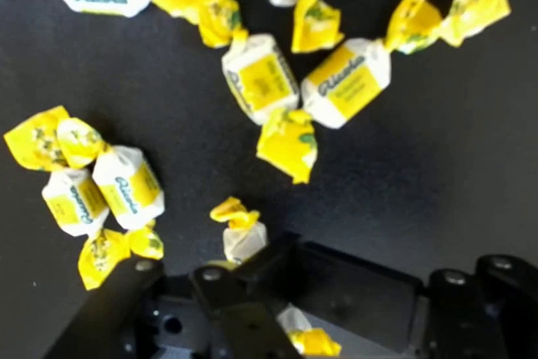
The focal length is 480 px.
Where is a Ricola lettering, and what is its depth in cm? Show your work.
Position in the image: (357, 60)
Edge pixels: (319, 92), (363, 56)
Apparent size = √((363 - 319)² + (92 - 56)²) = 57 px
True size ≈ 1.4 cm
Distance = focal length × true size / apparent size = 480 × 1.4 / 57 = 11.8 cm
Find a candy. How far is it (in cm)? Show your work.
Position in the image: (256, 69)
Edge pixels: (240, 40), (275, 109)
Apparent size = √((275 - 240)² + (109 - 40)²) = 77 px
True size ≈ 2.1 cm
Distance = focal length × true size / apparent size = 480 × 2.1 / 77 = 13.1 cm
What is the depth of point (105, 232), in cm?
17.1
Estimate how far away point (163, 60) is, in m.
0.146
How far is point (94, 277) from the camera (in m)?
0.169
